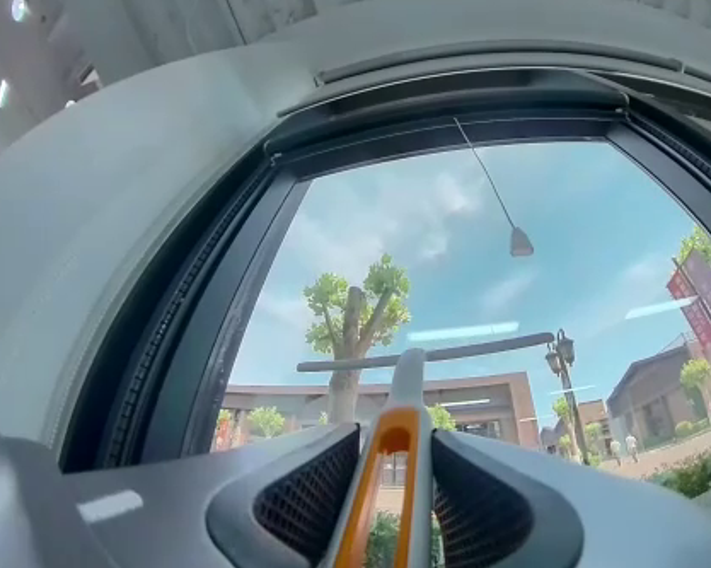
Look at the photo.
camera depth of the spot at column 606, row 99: 32.6 cm
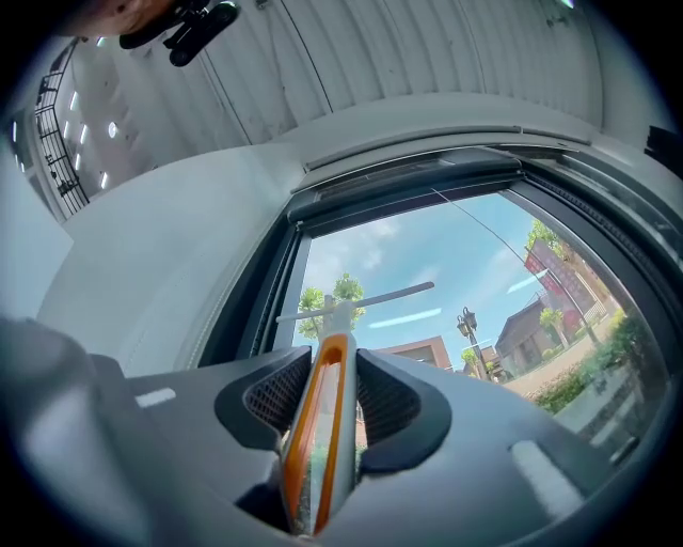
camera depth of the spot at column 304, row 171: 96.1 cm
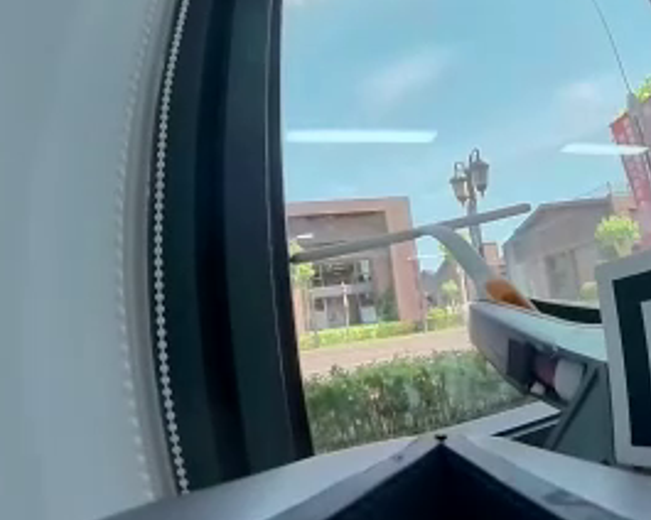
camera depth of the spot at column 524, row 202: 38.8 cm
